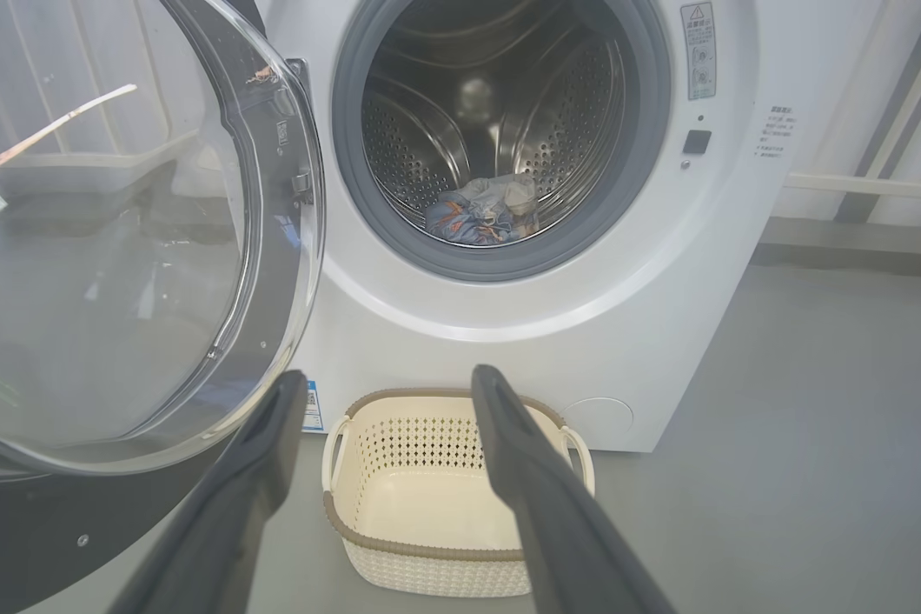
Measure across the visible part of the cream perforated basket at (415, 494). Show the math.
Physical size ≈ 23.5 cm
Edges: (392, 391), (438, 595)
Apparent size = sqrt((438 - 392)^2 + (595 - 391)^2) = 209 px
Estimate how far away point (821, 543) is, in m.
0.512
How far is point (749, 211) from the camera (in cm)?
41.6
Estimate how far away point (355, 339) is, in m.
0.549
